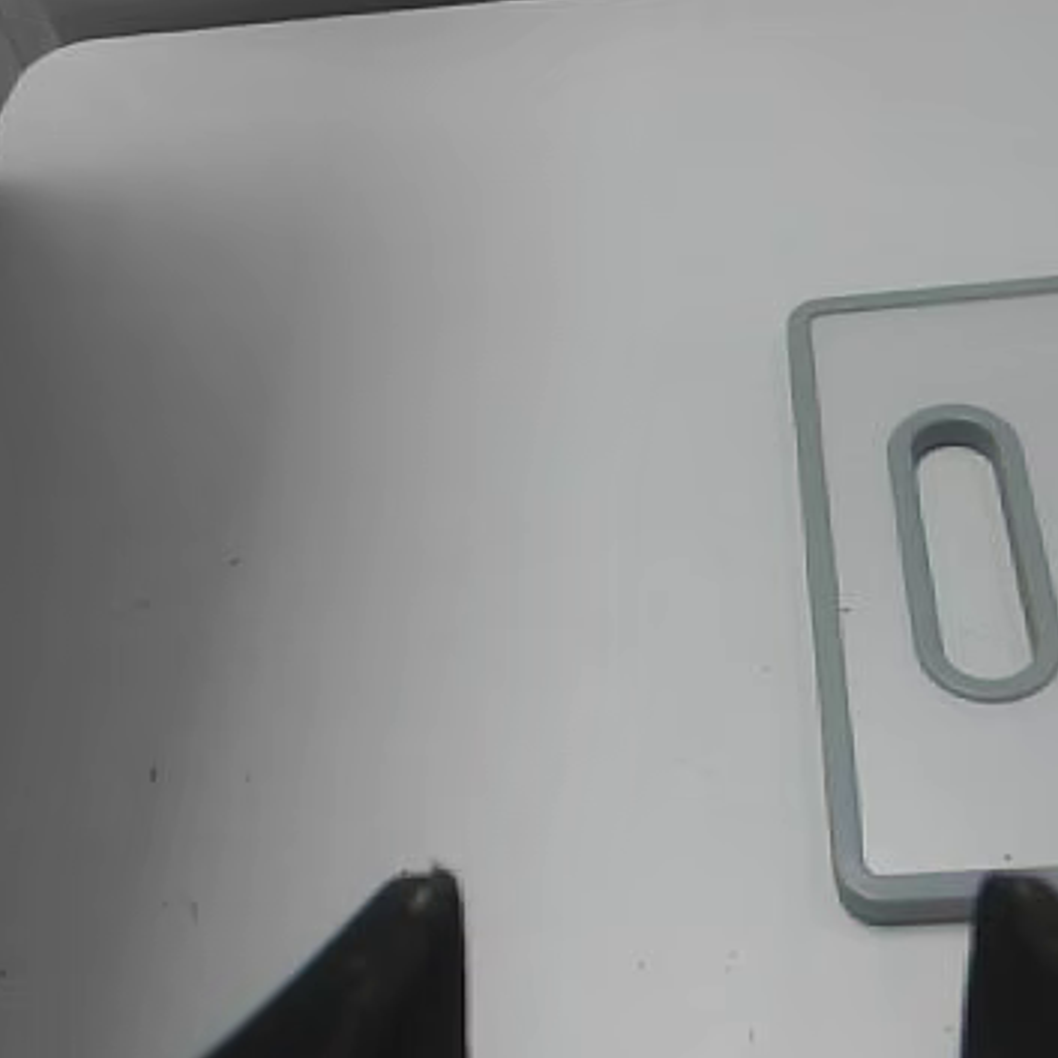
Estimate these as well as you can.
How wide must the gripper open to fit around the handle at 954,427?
4.0 centimetres

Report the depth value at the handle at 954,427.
45.0 centimetres

